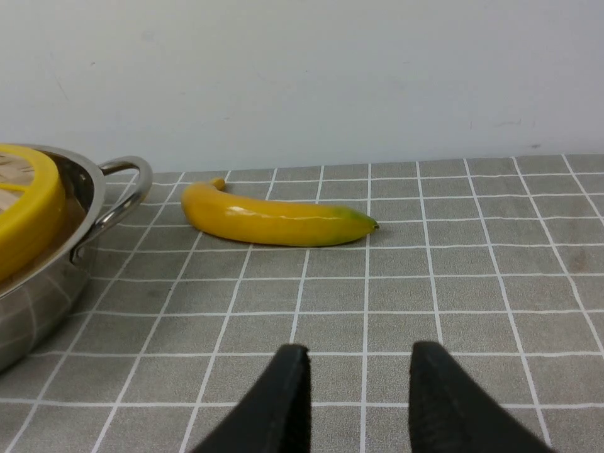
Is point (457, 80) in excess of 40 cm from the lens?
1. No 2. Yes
2. Yes
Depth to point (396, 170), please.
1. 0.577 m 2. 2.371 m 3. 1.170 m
1. 0.577 m
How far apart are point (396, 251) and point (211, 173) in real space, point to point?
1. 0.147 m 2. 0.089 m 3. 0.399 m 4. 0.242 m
4. 0.242 m
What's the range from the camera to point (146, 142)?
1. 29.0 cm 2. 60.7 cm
2. 60.7 cm
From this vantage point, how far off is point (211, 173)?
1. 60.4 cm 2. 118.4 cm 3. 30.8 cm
1. 60.4 cm
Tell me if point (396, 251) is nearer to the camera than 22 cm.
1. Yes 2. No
2. No
